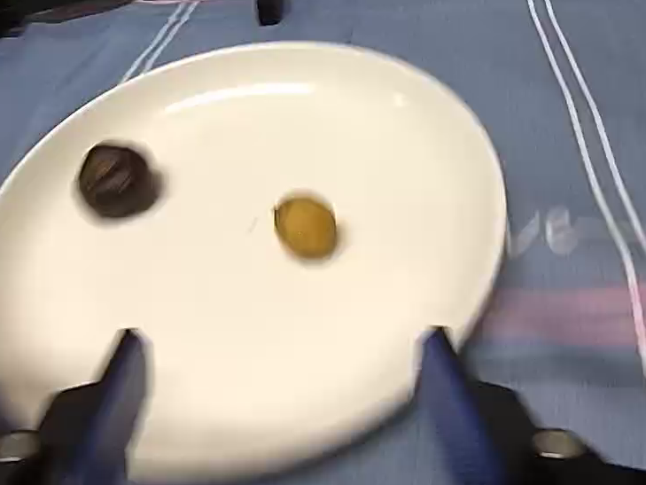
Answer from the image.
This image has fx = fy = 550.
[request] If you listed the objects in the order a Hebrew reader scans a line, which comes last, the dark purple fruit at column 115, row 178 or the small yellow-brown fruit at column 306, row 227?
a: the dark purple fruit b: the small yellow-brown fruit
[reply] a
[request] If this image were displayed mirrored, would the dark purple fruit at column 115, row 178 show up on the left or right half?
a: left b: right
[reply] b
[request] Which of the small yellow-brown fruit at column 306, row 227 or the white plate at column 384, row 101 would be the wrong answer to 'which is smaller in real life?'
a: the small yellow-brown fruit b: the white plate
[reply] b
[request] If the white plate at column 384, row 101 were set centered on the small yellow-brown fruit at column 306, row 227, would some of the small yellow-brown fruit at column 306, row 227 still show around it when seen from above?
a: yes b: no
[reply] b
